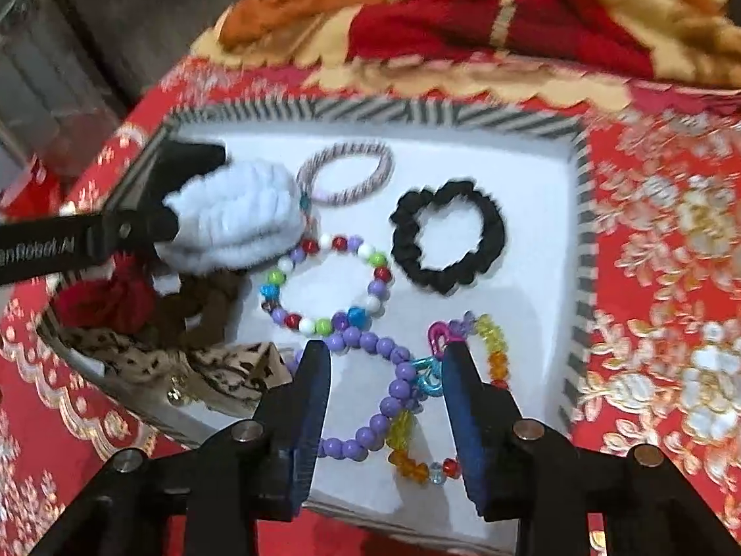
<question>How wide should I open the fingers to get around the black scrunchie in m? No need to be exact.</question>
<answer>approximately 0.06 meters</answer>
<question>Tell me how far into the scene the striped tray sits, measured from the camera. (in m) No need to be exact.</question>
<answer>approximately 0.24 meters</answer>
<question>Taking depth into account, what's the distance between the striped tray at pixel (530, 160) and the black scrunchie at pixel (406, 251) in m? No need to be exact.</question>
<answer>approximately 0.10 meters</answer>
